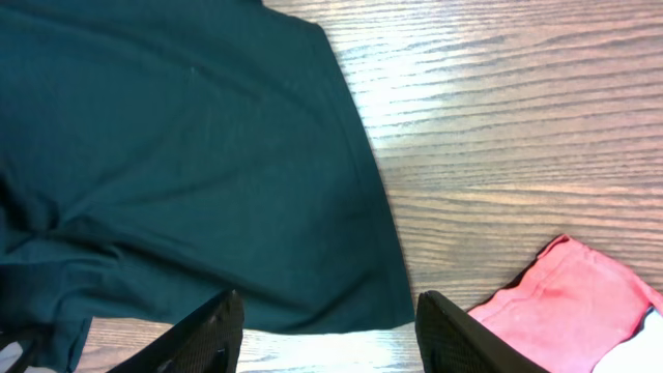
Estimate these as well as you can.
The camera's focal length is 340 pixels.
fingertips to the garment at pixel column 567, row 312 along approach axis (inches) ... 5.3
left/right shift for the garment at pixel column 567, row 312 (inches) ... right 7.7
